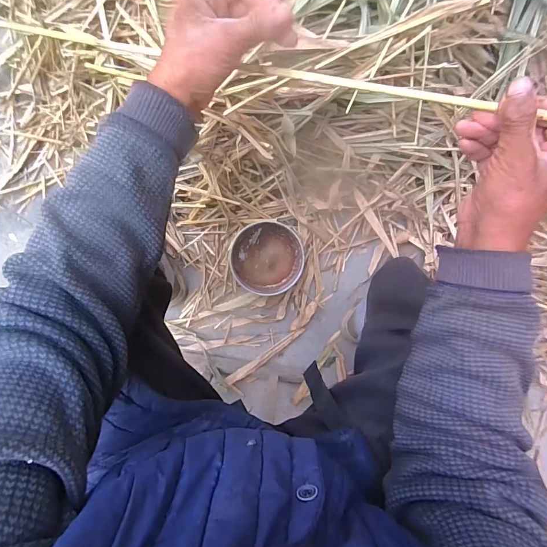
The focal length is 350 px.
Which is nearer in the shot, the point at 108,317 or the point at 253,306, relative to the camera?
the point at 108,317

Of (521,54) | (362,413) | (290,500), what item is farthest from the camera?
(521,54)

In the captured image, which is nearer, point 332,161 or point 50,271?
point 50,271

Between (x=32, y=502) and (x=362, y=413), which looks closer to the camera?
(x=32, y=502)

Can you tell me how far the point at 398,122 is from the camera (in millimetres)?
680

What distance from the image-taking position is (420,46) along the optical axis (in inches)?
21.46

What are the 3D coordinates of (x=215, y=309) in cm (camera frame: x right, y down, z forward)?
(-14.1, 8.3, 83.9)

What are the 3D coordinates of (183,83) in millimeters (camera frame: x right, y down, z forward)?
(-76, -159, 282)

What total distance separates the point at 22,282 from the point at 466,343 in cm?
35.8

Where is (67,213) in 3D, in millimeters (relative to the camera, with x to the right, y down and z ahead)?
(-166, -49, 275)

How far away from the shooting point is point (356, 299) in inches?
33.45

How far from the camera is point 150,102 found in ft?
0.917

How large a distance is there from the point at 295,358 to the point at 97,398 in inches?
25.24

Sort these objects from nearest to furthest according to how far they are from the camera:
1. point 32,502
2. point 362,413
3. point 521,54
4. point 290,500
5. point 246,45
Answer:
point 32,502 < point 290,500 < point 246,45 < point 362,413 < point 521,54

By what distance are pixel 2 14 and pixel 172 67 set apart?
78.8 cm

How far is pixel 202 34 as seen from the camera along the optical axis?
269 millimetres

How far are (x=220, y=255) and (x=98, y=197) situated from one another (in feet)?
1.791

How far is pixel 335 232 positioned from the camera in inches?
31.66

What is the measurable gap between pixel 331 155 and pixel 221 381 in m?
0.566

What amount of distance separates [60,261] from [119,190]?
0.072 m

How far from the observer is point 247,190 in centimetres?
74.6

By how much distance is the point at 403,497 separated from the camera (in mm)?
319

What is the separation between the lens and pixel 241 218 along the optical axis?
782mm
